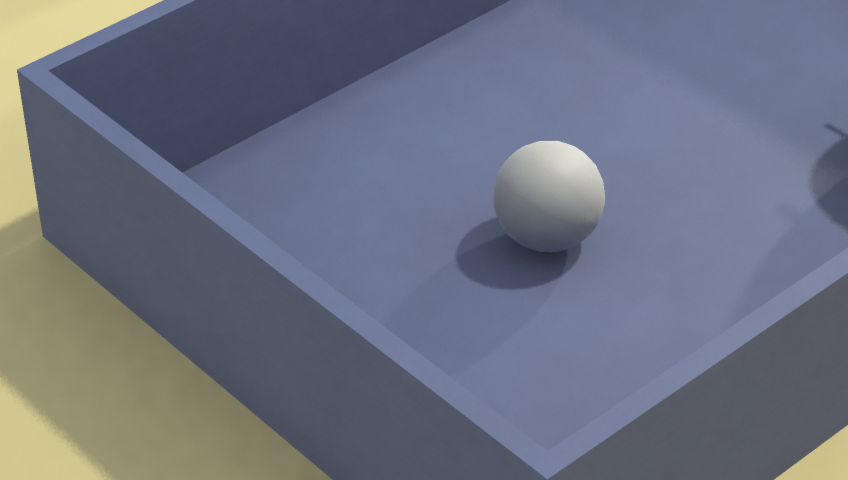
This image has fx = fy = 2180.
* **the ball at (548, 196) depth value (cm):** 76
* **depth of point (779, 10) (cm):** 90
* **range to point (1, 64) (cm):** 88
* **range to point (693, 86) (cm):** 86
